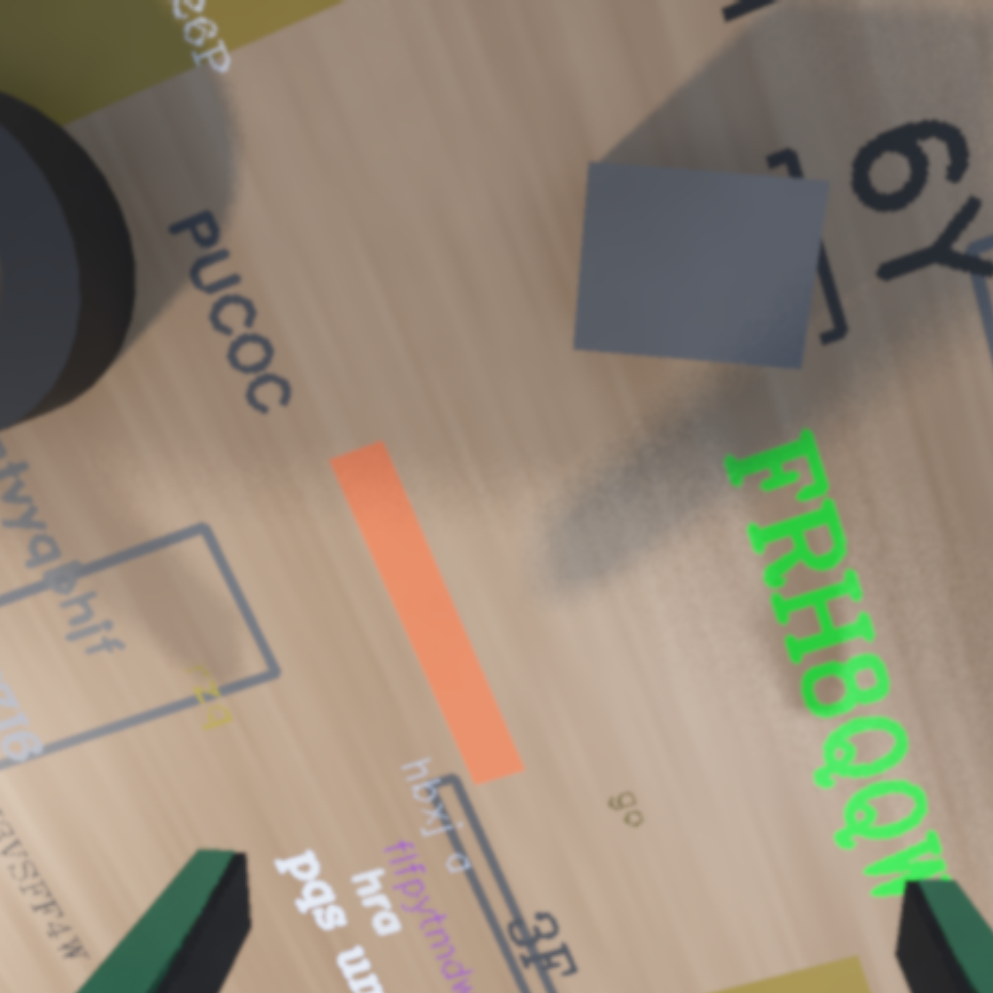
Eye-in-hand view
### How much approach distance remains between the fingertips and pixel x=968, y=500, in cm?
4.1 centimetres

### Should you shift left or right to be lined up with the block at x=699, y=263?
right

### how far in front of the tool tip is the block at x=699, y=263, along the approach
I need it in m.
0.016 metres

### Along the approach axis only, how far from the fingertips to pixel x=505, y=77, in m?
0.041 metres

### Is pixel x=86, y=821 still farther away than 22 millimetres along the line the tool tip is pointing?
yes

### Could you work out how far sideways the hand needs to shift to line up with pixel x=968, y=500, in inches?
right by 2.7 inches

